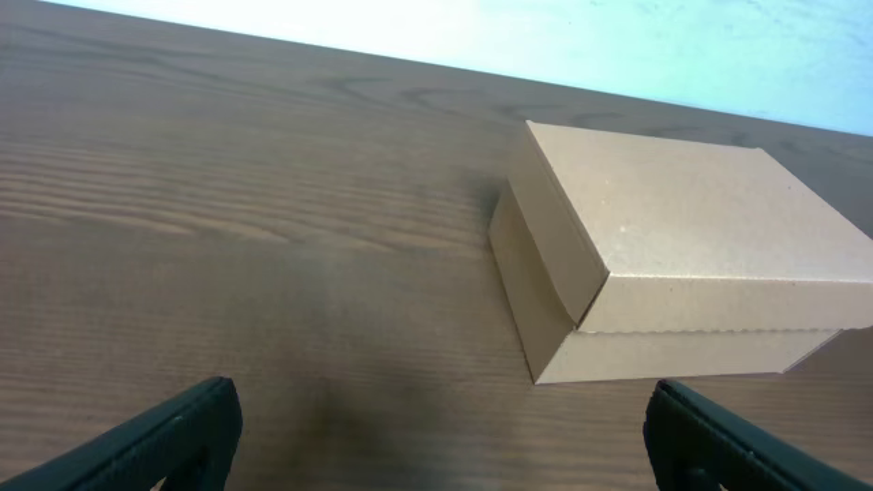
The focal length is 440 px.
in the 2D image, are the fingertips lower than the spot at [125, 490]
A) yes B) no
B
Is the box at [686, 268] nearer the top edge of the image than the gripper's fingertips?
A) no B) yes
B
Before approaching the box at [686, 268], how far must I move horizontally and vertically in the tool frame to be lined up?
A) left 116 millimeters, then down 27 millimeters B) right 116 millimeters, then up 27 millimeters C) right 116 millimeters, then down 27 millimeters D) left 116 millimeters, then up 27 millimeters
C
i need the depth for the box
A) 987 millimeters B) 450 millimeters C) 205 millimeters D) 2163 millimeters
C
